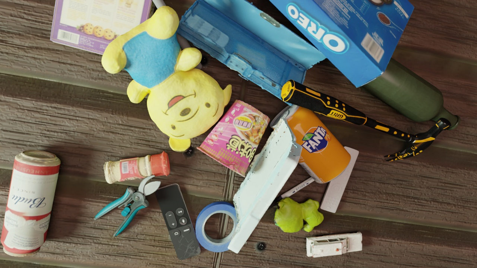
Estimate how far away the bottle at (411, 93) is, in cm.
62.4
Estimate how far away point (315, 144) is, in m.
0.571
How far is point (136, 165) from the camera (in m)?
0.579
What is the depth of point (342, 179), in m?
0.655
